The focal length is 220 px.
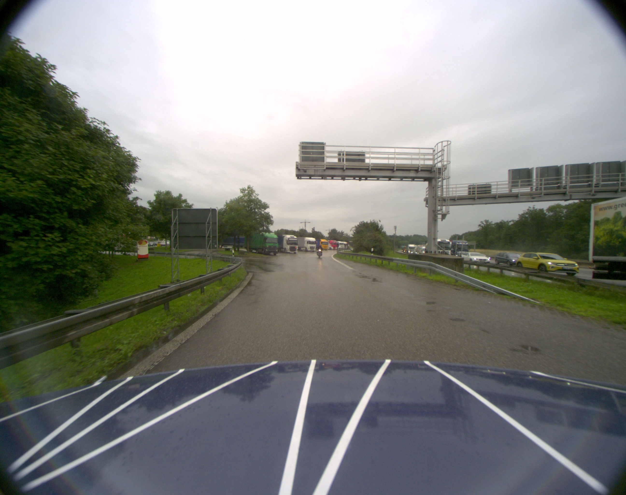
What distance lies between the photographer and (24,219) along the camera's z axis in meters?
4.21

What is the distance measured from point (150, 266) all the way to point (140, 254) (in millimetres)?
4470

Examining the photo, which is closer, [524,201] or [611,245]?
[611,245]

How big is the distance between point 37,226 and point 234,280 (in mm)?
5943

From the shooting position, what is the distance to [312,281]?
1079cm

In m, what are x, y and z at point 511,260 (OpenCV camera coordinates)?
(23.53, 1.21, 26.23)

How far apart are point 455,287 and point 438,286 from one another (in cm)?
59

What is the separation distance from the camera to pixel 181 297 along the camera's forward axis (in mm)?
5136

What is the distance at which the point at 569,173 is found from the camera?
1780cm

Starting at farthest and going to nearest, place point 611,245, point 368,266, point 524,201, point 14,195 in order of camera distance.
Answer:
point 524,201 > point 368,266 > point 611,245 > point 14,195

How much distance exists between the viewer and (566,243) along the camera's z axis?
79.0 metres

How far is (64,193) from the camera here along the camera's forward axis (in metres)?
4.48

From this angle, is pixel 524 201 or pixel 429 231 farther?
pixel 524 201

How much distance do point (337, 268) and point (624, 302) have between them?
1216cm

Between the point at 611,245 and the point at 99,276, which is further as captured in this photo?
the point at 611,245

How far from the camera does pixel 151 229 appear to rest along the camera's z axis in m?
39.5

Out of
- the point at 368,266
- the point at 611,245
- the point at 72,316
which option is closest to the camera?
the point at 72,316

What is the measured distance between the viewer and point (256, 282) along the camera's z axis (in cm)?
1049

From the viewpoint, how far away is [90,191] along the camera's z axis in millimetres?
4649

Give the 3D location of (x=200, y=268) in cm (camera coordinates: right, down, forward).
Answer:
(-1008, 166, 1947)

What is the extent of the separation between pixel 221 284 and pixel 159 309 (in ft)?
16.7

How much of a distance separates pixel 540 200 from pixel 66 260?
1069 inches

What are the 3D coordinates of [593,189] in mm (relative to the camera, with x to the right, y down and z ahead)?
(21246, -4564, 16696)
